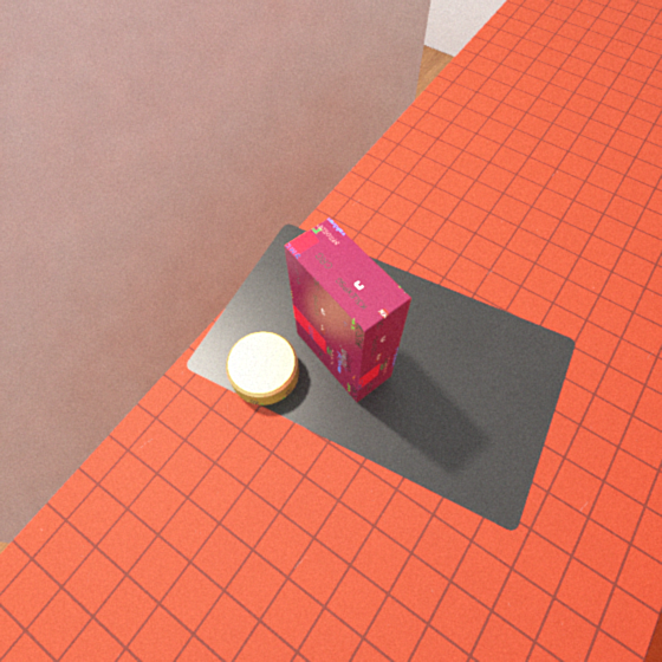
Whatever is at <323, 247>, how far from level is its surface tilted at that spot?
~0°.
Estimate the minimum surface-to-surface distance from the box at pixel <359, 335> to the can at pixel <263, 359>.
~2.2 centimetres.
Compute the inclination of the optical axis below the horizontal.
~62°.
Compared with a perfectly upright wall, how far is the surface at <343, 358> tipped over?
~0°.
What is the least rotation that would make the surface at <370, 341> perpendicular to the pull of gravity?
~90°.
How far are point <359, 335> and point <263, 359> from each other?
~17.7 centimetres.
